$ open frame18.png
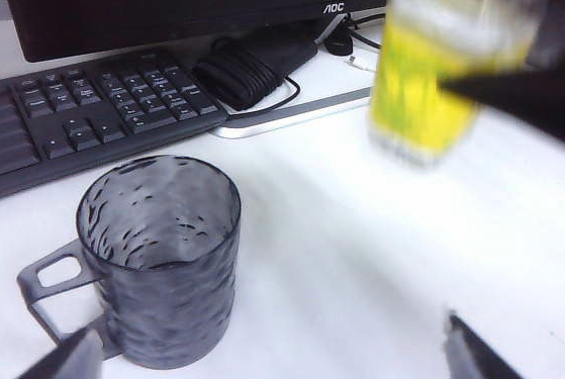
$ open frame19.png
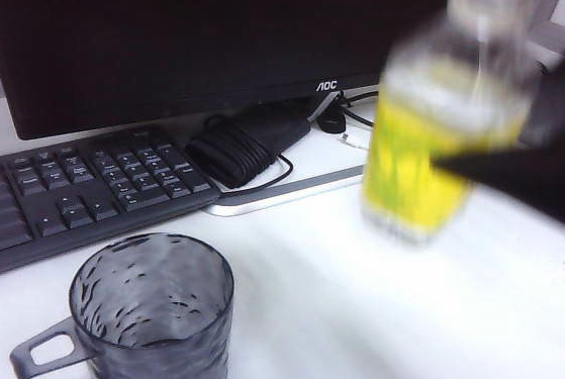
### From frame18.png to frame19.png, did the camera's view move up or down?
up

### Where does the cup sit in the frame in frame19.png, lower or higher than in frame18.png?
lower

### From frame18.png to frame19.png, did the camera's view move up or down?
up

